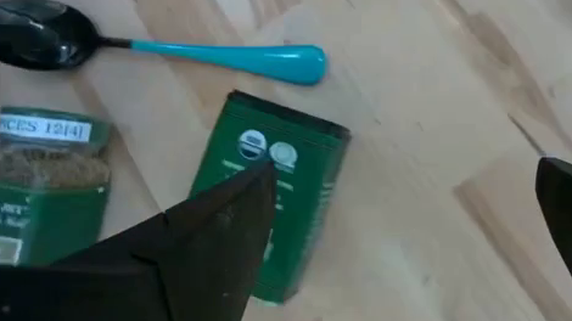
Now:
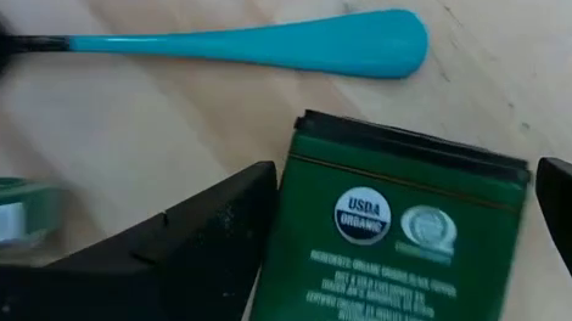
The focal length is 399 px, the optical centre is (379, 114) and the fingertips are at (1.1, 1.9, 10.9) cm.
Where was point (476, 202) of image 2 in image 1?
[310, 144]
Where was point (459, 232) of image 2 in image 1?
[298, 157]
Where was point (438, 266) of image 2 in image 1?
[286, 174]
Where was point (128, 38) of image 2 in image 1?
[162, 44]
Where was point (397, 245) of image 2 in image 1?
[266, 160]
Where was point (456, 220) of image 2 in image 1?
[297, 151]
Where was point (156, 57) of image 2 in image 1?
[175, 57]
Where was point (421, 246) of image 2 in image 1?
[278, 162]
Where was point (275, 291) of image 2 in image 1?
[202, 179]
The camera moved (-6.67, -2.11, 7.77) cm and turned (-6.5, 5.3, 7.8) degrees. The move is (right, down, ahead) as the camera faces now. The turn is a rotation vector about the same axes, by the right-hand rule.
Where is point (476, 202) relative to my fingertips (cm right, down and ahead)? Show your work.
Same point in image 1: (310, 144)
Lens distortion: small
Corrected for the turn = (310, 144) rotated by (6.5, -5.3, -7.8) degrees = (273, 111)
Parallax in x = 273 - 476 = -203 px
Pixels from centre = 273 - 379 = -106 px
Depth = (focal length · move right - pixels from centre · move ahead) / parallax = (399 · (-6.67) - (-106) · 7.77) / (-203) = (-2661.33 - (-823.62)) / (-203) = -1837.71 / (-203) = 9.1 cm
Right of the camera = (x - centre x) · depth / focal length = (476 - 379) · 9.1 / 399 = 2.2 cm
Down from the camera = (y - centre y) · depth / focal length = (202 - 114) · 9.1 / 399 = 2.0 cm
From the fingertips = (right, down, depth) - fingertips = (2.2, 2.0, 9.1) - (1.1, 1.9, 10.9) = (1.1, 0.1, -1.8) cm
Between the fingers? yes
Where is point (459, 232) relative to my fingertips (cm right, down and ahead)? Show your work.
Same point in image 1: (298, 157)
Lens distortion: small
Corrected for the turn = (298, 157) rotated by (6.5, -5.3, -7.8) degrees = (263, 125)
Parallax in x = 263 - 459 = -196 px
Pixels from centre = 263 - 379 = -116 px
Depth = (focal length · move right - pixels from centre · move ahead) / parallax = (399 · (-6.67) - (-116) · 7.77) / (-196) = (-2661.33 - (-901.32)) / (-196) = -1760.01 / (-196) = 9.0 cm
Right of the camera = (x - centre x) · depth / focal length = (459 - 379) · 9.0 / 399 = 1.8 cm
Down from the camera = (y - centre y) · depth / focal length = (232 - 114) · 9.0 / 399 = 2.7 cm
From the fingertips = (right, down, depth) - fingertips = (1.8, 2.7, 9.0) - (1.1, 1.9, 10.9) = (0.7, 0.8, -1.9) cm
Between the fingers? yes
